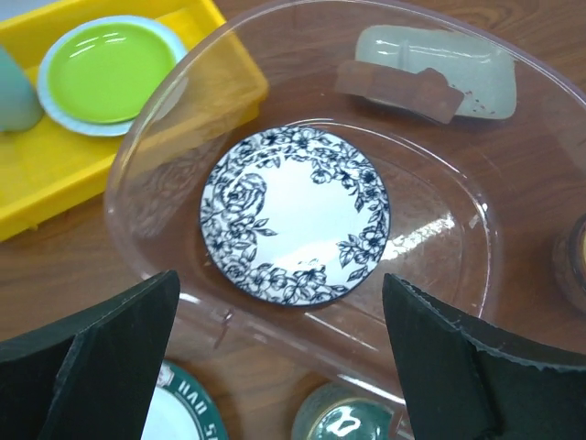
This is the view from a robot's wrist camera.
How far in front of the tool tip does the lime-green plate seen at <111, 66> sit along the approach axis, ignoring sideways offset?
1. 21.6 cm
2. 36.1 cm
2. 36.1 cm
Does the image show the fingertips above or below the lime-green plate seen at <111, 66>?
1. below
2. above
1. below
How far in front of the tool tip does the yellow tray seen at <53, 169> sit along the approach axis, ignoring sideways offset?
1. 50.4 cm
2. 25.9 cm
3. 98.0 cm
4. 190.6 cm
2. 25.9 cm
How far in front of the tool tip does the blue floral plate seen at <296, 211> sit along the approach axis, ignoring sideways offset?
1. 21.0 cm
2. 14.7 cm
1. 21.0 cm
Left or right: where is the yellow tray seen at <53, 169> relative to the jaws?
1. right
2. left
2. left
